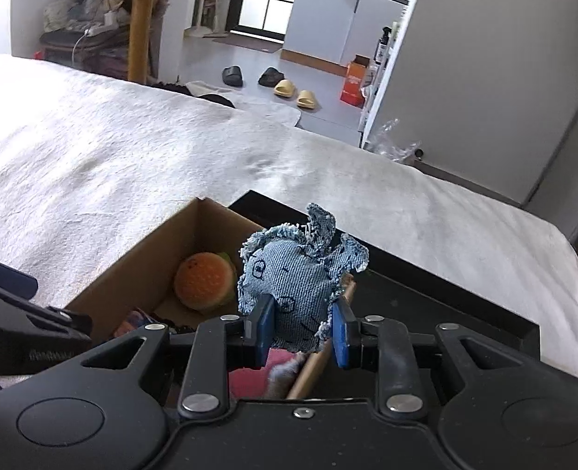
Q: Length of the straight line joining the denim plush toy at <294, 285> and the hamburger plush at <204, 279>? A rough figure will do.
A: 17 cm
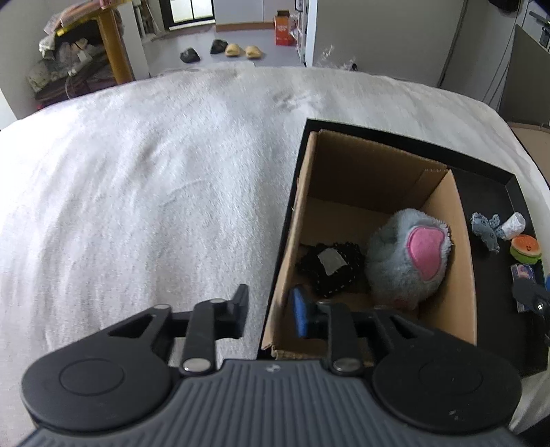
Q: Length of the straight line joining the small blue-grey toy at <485, 231> and the box at <462, 248>? A rough figure will do.
A: 15 cm
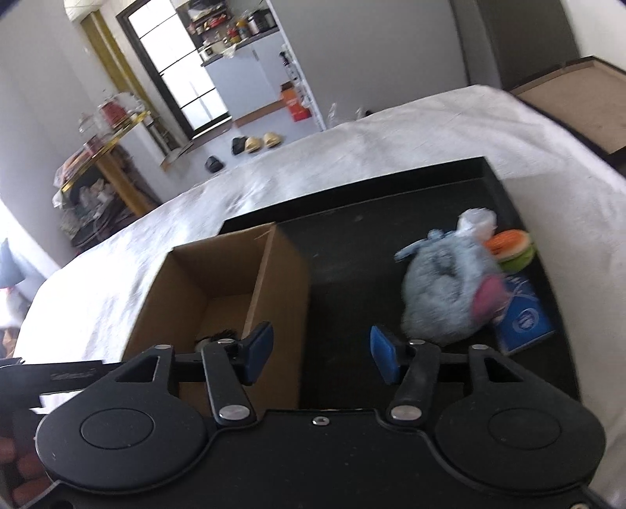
Q: Length of the straight line joining the blue packet at <524, 321> and the grey-blue plush at <446, 290>? A rough figure will do.
A: 8 cm
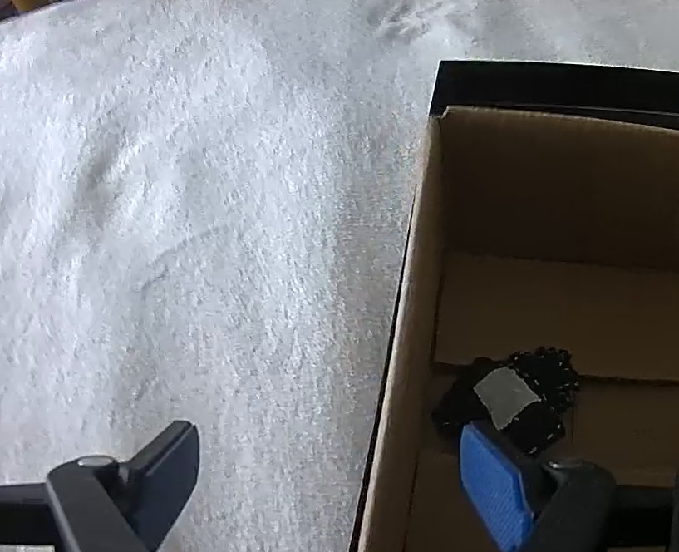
Q: Length of the straight line joining point <440, 388> and the white blanket at <73, 229>? A rough figure will do.
A: 28 cm
